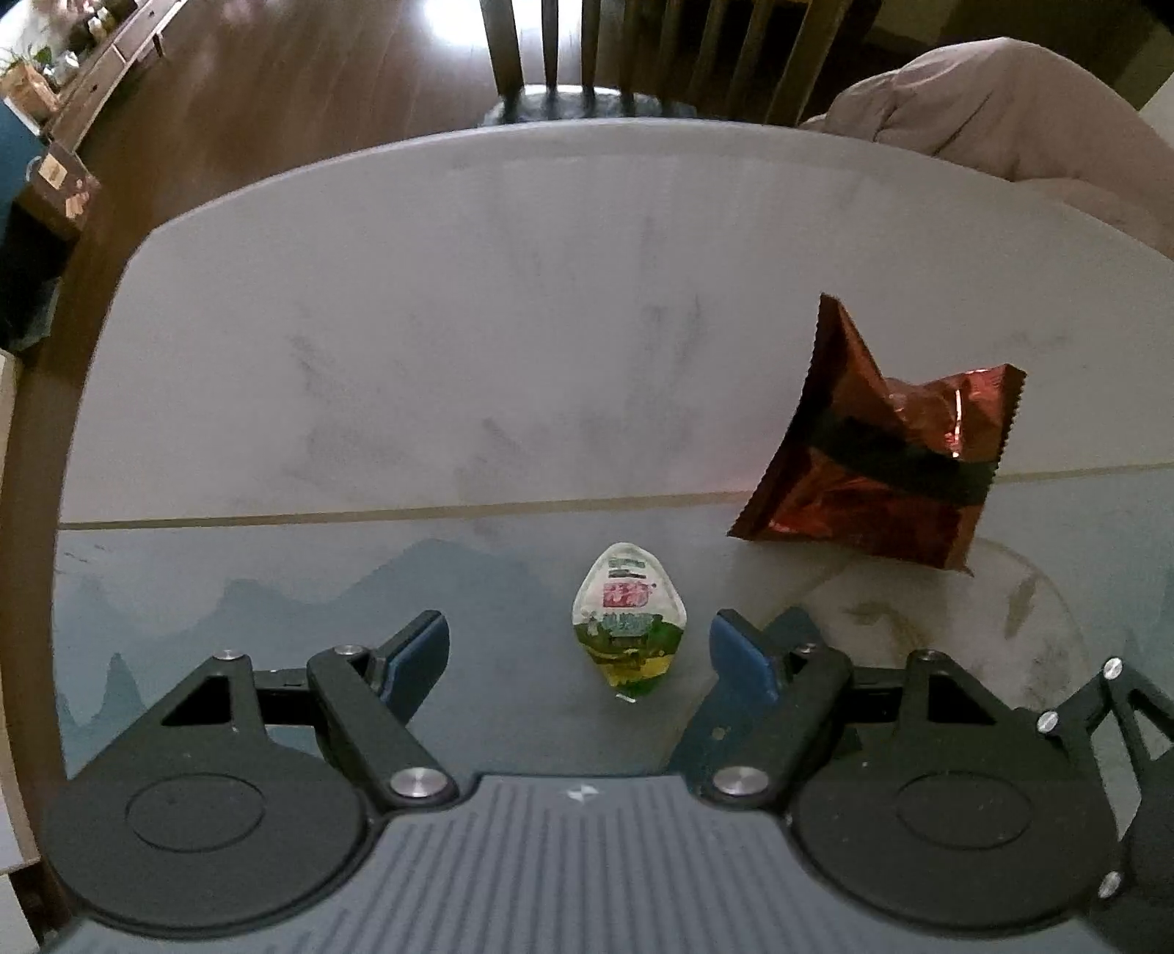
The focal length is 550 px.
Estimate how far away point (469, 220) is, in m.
0.22
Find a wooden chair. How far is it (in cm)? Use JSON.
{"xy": [587, 58], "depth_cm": 57.8}
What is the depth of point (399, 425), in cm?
20.1
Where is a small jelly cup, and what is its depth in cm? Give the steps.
Pixel: (628, 624)
Edges: (593, 564), (666, 673)
Size in pixels = √((666 - 593)² + (673 - 564)²) = 131 px
Actual size ≈ 4.4 cm
Distance from the camera = focal length × actual size / size in pixels = 550 × 4.4 / 131 = 18.5 cm
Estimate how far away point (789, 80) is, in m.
0.51
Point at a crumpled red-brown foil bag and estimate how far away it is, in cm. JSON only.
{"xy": [888, 456], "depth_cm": 15.0}
